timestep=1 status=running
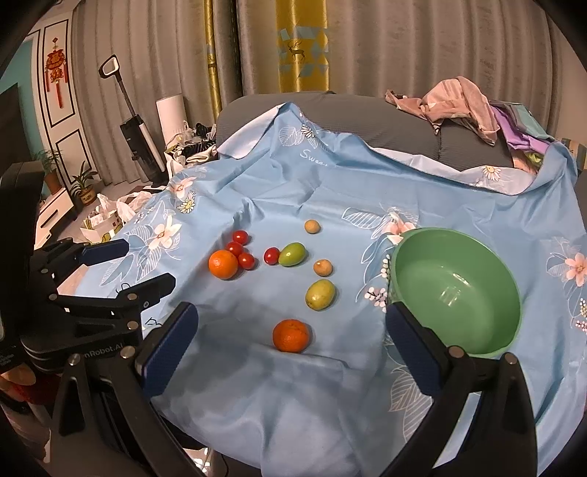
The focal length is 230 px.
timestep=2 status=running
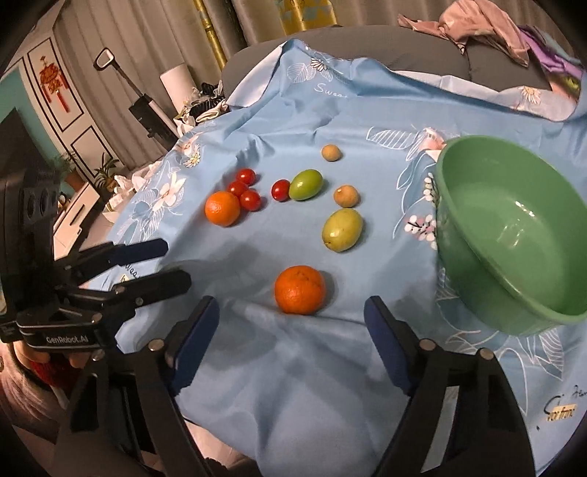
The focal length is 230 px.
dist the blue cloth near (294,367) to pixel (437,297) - 131 mm.
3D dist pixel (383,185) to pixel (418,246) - 116 mm.
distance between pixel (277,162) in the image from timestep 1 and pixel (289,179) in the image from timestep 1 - 88 mm.
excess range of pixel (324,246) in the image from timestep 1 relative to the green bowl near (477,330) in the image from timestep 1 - 163 mm.
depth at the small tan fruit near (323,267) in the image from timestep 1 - 329 mm.
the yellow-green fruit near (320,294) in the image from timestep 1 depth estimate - 282 mm.
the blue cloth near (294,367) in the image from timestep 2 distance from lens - 156 mm.
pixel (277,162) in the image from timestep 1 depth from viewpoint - 602 mm.
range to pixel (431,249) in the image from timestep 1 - 302 mm.
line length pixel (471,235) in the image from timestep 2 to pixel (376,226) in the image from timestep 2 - 122 mm.
